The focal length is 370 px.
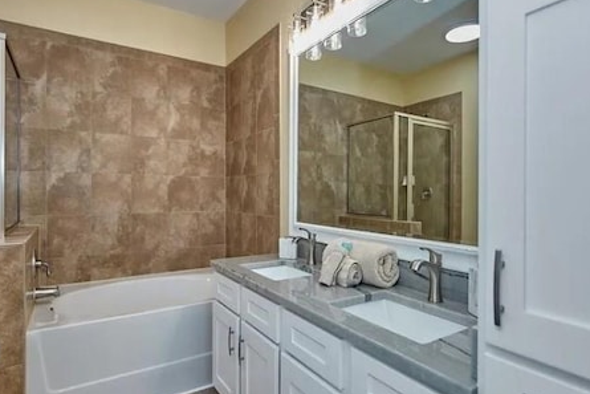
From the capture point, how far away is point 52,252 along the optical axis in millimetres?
2687

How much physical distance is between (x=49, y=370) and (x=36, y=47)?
216 centimetres

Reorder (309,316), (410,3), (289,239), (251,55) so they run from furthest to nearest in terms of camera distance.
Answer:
(251,55)
(289,239)
(410,3)
(309,316)

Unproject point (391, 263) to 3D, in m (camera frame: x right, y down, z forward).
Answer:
(0.42, 0.29, 1.56)

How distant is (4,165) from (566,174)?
277 cm

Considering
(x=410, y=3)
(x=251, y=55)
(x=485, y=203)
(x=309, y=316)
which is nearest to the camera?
(x=485, y=203)

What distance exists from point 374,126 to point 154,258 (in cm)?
217

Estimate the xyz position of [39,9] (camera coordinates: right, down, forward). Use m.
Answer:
(-1.81, -1.32, 2.65)

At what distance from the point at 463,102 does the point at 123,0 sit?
279 cm

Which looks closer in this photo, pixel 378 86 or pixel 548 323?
pixel 548 323

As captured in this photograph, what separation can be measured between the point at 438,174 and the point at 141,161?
7.83ft

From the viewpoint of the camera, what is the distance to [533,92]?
0.69 metres

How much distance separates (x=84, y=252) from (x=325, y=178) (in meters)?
1.97

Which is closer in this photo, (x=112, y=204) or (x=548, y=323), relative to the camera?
(x=548, y=323)

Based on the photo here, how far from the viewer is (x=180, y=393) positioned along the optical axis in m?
2.33

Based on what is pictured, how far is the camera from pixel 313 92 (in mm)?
2249

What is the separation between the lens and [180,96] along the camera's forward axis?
10.4ft

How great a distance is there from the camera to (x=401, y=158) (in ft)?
5.49

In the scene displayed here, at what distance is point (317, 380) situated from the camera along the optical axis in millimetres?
1251

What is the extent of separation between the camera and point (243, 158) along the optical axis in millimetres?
3020

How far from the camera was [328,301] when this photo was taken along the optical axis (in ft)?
4.51

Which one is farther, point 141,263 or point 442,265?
point 141,263

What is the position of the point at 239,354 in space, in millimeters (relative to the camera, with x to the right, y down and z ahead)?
(-280, 801, 1840)
